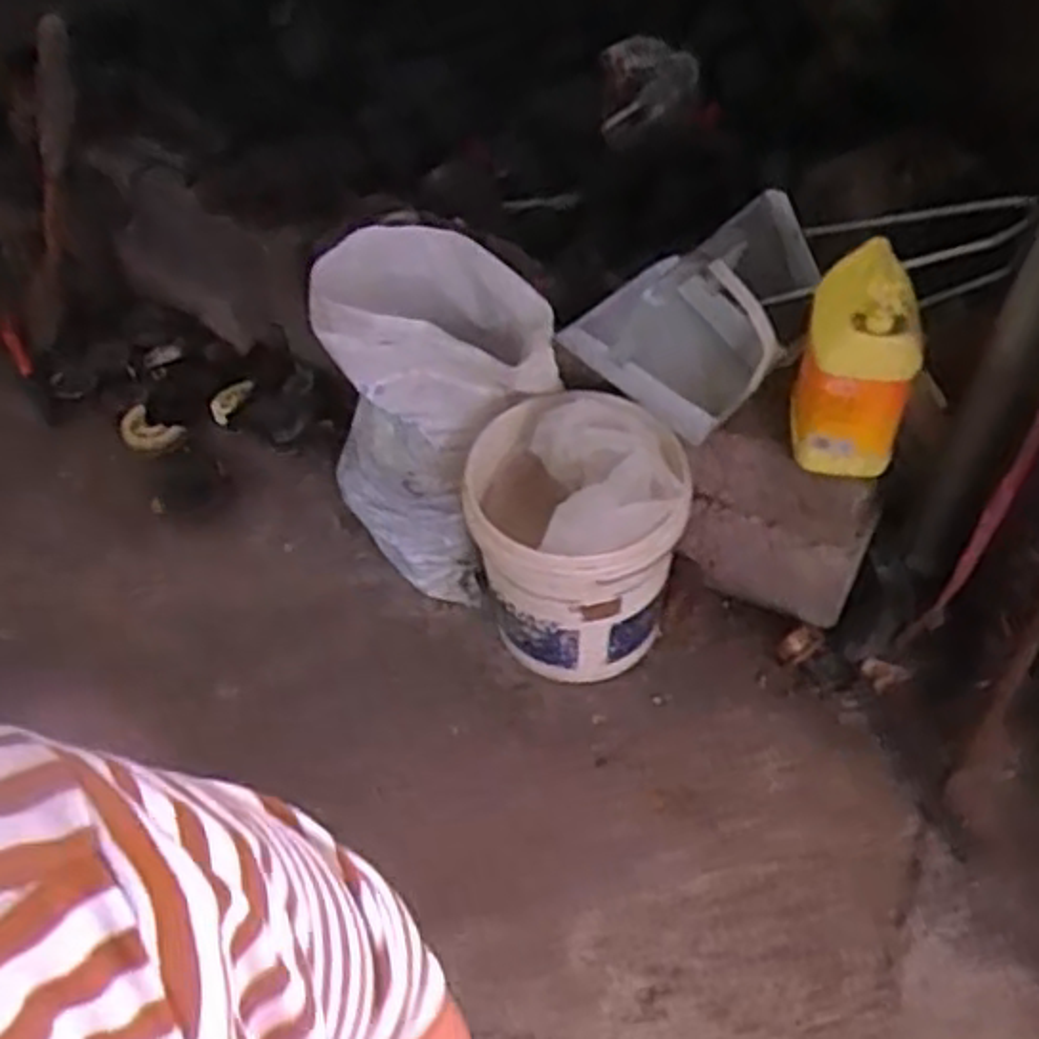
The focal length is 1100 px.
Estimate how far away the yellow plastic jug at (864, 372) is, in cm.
148.4
